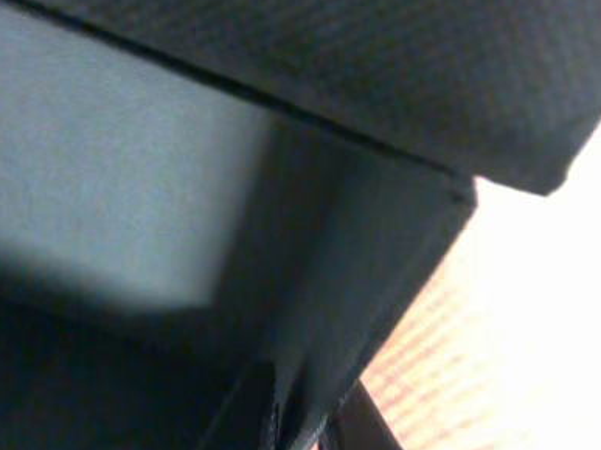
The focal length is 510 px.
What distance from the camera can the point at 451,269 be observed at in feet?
0.475

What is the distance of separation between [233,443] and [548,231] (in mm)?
99

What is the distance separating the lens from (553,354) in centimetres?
15.1

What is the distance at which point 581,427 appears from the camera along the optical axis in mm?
164

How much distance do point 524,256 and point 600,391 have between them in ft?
0.179

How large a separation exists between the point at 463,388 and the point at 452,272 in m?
0.051

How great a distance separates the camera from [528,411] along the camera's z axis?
0.169 meters

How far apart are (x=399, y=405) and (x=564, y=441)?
5.5 cm

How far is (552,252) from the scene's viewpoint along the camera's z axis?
13.1 centimetres

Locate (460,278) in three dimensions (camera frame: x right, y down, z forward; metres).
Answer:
(0.046, 0.015, 0.146)

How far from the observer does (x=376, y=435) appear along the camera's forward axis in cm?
6.5

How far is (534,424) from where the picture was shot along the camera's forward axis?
0.171 meters

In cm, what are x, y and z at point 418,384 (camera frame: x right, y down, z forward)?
(4.1, 5.6, 18.0)

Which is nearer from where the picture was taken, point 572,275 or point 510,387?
point 572,275

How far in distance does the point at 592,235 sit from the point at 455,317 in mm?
47

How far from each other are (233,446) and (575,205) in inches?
3.92

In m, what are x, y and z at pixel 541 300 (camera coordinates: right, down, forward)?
(0.066, 0.021, 0.141)

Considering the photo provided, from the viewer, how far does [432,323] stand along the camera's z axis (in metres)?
0.160

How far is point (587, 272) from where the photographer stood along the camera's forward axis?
13.0 centimetres
